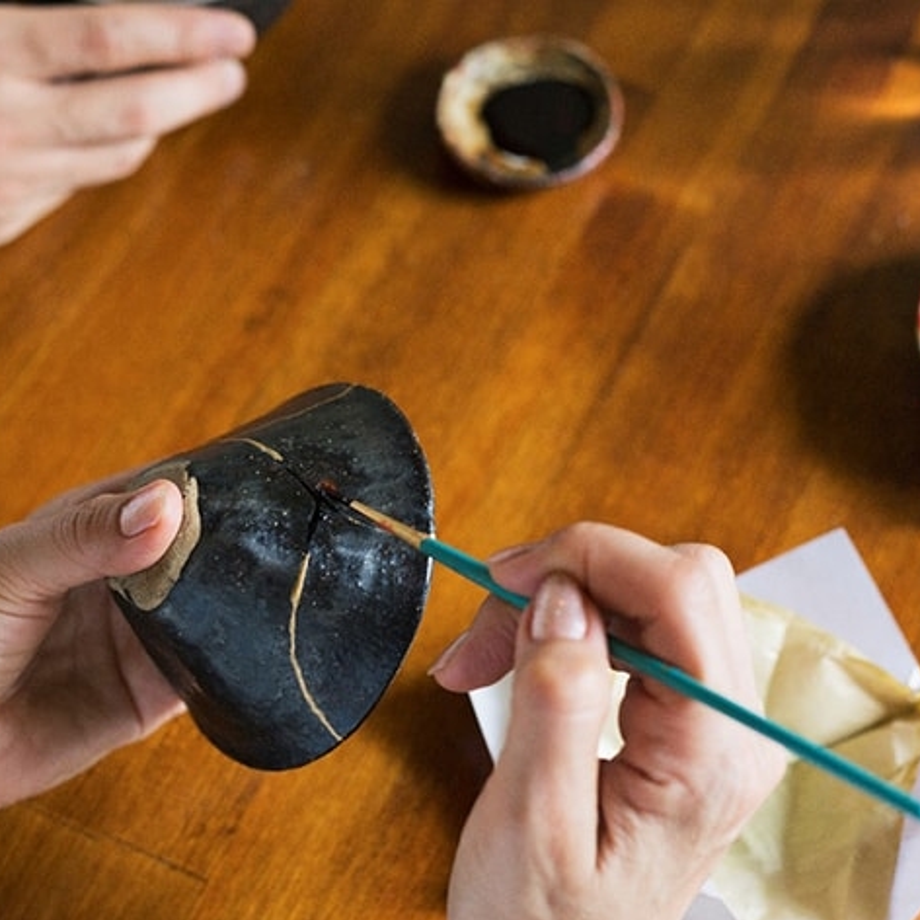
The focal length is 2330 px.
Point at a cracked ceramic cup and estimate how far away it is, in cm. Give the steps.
Pixel: (287, 575)
Opposite edges: (232, 755), (349, 384)
Apparent size = √((349 − 232)² + (755 − 384)²) = 389 px
True size ≈ 11.0 cm
Depth = focal length × true size / apparent size = 2330 × 11.0 / 389 = 65.9 cm
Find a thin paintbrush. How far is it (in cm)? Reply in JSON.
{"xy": [655, 665], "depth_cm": 59.2}
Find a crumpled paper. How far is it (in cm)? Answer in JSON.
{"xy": [823, 815], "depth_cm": 69.0}
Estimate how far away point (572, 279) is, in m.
0.802
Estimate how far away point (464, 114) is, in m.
0.832
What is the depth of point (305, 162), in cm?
84.2
